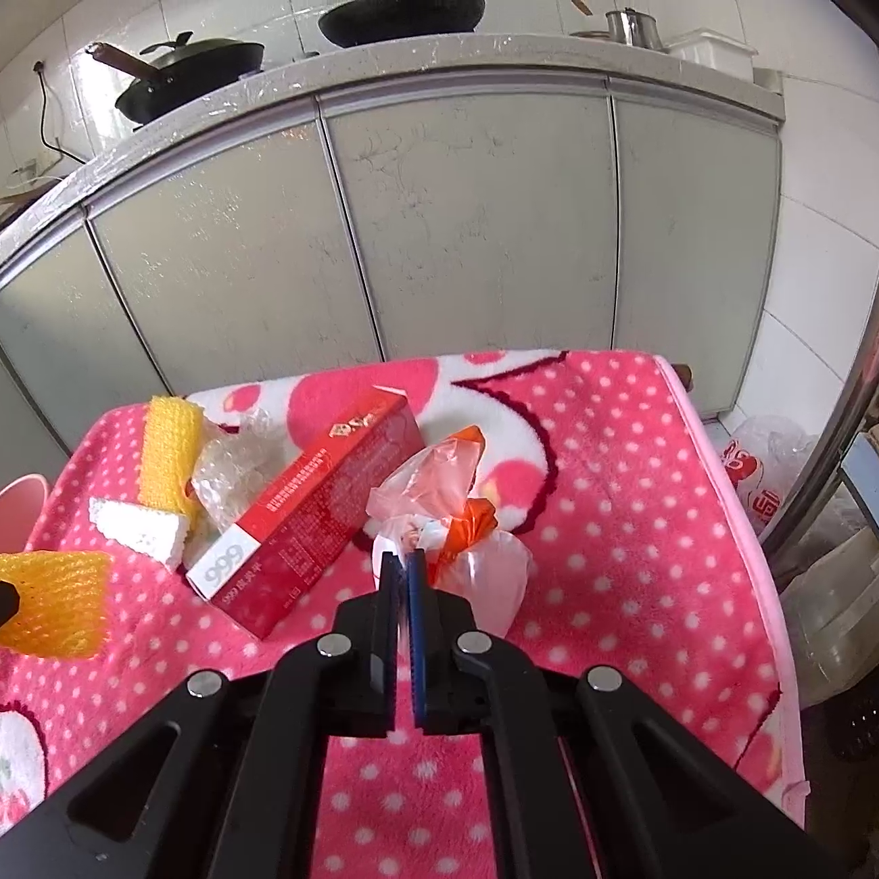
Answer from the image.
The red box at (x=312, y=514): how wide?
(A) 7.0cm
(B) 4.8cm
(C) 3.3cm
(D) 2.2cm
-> (B) 4.8cm
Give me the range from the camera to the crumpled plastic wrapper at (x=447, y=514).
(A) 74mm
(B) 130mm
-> (B) 130mm
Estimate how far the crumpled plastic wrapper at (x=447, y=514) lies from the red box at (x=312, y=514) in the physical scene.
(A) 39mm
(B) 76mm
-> (B) 76mm
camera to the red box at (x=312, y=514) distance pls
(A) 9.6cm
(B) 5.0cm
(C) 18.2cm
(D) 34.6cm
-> (C) 18.2cm
